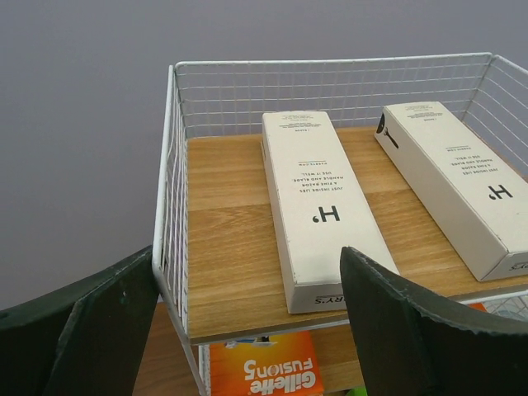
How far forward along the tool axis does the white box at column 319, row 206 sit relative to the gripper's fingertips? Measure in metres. 0.046
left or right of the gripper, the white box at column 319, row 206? right
